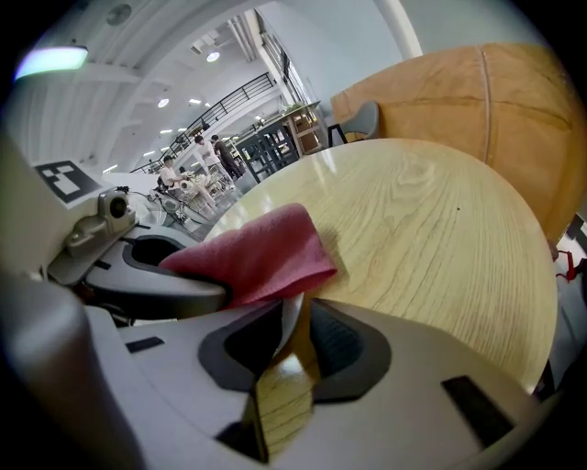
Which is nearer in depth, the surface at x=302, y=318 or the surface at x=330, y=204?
surface at x=302, y=318
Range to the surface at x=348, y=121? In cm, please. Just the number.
101.6
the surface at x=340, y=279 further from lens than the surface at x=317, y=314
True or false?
True.
